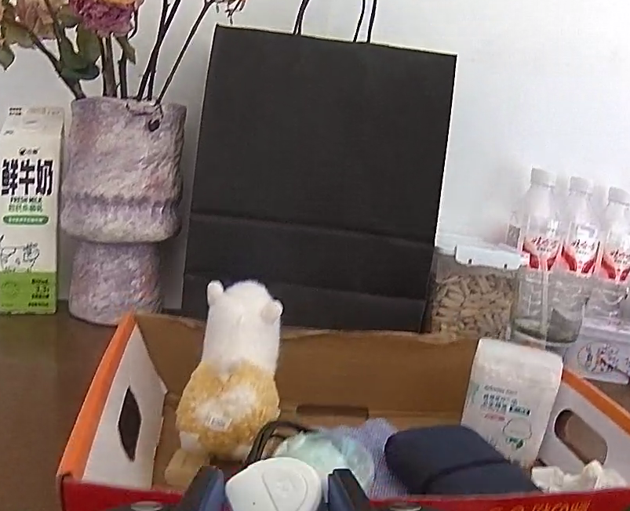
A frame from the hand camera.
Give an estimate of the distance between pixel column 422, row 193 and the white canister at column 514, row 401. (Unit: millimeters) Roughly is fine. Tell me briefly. 265 mm or so.
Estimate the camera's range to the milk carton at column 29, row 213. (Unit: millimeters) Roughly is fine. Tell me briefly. Estimated at 582 mm.
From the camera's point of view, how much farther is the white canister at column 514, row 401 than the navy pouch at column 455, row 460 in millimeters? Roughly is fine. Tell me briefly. Looks like 54 mm.
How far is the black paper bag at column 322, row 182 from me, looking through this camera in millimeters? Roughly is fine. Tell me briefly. Around 589 mm.
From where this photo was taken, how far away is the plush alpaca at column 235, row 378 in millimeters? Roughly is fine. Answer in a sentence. It's roughly 302 mm from the lens.
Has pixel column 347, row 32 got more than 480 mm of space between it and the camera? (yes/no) Yes
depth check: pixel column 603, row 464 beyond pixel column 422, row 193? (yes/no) No
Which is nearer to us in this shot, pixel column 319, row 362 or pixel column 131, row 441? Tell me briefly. Pixel column 131, row 441.
